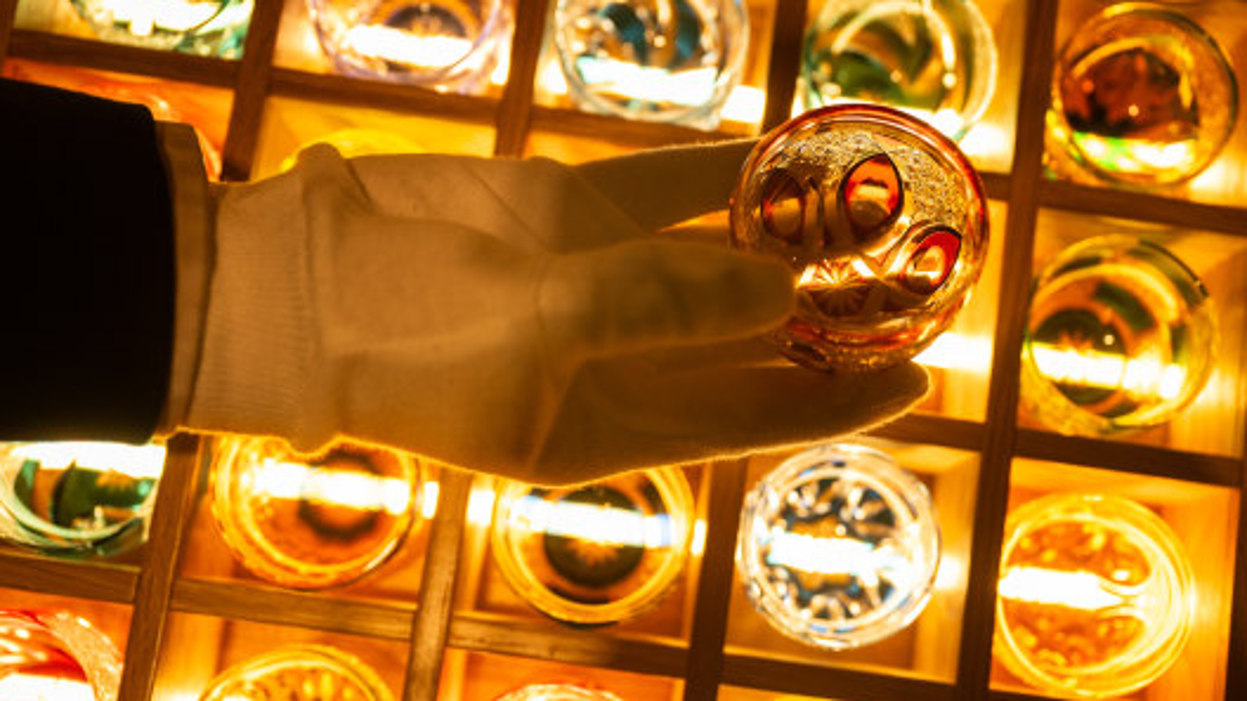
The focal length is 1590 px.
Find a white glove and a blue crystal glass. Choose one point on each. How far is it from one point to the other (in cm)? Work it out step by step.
White glove: at (506, 319), depth ~ 48.7 cm
Blue crystal glass: at (839, 546), depth ~ 62.1 cm
Difference across the image ~ 14.0 cm
Depth difference = 62.1 - 48.7 = 13.4 cm
Distance = sqrt(difference across the image**2 + depth difference**2) = sqrt(14.0**2 + 13.4**2) = 19.4 cm
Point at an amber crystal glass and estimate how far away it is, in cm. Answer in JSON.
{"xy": [863, 232], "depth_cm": 47.5}
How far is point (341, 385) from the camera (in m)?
0.502
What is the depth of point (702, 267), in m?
0.459
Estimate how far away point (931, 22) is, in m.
0.637
